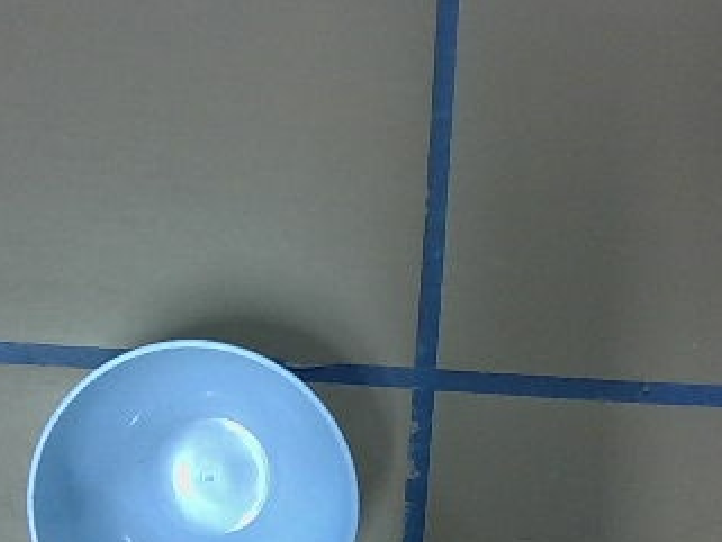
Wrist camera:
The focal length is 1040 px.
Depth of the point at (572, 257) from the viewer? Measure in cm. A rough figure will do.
The camera sees the point at (572, 257) at a depth of 48 centimetres.

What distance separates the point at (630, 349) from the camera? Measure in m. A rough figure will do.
Relative to the camera, the point at (630, 349) sits at a depth of 0.48 metres.

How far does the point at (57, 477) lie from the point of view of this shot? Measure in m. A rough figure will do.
The depth of the point at (57, 477) is 0.44 metres.

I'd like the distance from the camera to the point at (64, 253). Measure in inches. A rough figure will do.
In camera coordinates, the point at (64, 253) has a depth of 19 inches.

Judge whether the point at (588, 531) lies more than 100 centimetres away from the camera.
Nope.

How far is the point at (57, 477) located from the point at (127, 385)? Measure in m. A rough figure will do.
From the point at (57, 477) to the point at (127, 385) it is 0.05 metres.

